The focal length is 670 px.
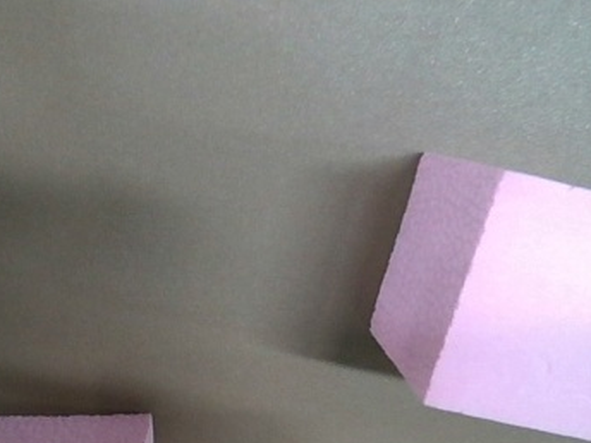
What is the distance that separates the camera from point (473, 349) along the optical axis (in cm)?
16.0

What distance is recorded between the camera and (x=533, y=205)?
15.5cm

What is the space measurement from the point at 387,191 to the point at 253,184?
0.135 ft

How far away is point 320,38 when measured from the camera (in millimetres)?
202

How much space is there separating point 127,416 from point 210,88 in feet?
0.358

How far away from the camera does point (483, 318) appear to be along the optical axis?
159mm

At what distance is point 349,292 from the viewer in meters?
0.216

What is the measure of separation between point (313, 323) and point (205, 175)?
0.059 meters

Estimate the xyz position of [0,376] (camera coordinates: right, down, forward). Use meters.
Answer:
(-0.098, 0.051, 0.207)

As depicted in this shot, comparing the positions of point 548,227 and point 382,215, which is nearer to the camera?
point 548,227

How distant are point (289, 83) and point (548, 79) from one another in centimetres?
7.7

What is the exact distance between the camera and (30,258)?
0.663 ft

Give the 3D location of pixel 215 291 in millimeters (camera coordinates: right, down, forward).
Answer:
(-26, 22, 211)

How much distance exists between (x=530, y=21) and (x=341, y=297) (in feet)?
0.322

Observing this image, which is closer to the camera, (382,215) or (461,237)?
(461,237)

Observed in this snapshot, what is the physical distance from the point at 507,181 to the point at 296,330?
89mm

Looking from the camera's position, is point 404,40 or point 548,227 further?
point 404,40

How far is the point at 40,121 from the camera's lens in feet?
0.643

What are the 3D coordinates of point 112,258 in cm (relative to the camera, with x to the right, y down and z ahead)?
(-5.8, 1.2, 20.5)

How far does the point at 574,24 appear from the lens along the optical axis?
21.0cm

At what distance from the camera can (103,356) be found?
210 millimetres
